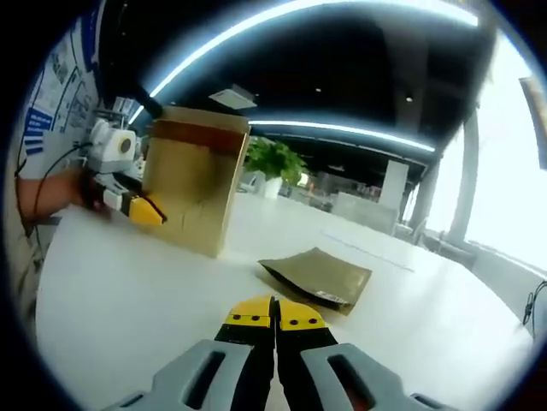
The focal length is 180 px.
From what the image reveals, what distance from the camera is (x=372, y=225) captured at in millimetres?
1029

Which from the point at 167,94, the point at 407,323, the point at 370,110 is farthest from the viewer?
the point at 167,94

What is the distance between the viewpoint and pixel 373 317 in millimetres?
157

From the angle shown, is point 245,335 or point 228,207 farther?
point 228,207

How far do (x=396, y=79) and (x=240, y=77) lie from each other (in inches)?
111.64

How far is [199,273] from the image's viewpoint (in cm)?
16.5

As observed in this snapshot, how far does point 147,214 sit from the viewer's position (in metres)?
0.174

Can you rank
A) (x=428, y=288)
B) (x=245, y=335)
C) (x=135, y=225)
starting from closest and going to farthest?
(x=245, y=335), (x=135, y=225), (x=428, y=288)

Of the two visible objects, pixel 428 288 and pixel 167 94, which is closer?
pixel 428 288

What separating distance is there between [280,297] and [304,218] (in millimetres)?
515

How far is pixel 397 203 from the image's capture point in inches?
160.58

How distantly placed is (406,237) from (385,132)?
93.47 inches

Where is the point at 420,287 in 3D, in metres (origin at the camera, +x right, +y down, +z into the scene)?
(0.271, 0.151, 0.257)

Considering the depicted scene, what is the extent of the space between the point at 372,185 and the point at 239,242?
5.449 meters

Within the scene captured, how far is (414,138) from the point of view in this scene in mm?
2843

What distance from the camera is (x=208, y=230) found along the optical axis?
0.201 m

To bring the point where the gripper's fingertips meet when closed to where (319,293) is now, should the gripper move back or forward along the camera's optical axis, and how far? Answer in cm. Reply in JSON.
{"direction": "forward", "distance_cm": 3.8}

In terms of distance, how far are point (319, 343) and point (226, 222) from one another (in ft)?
0.608

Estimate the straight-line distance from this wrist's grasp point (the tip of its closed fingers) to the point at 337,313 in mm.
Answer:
73

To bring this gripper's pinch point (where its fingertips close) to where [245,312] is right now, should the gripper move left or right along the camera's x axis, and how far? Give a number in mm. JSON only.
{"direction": "left", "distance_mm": 30}

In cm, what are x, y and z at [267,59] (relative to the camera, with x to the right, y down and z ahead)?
(-23.0, -247.9, 222.0)

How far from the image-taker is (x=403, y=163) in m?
3.974

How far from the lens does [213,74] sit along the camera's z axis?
2.845 meters

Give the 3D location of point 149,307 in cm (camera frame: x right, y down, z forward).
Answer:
(-9.8, 7.2, 9.3)

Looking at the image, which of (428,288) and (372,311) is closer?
(372,311)

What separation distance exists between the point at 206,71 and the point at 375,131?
3805 mm

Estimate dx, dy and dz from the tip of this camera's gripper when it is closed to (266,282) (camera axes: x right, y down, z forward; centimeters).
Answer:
(-2.9, 2.4, 6.3)
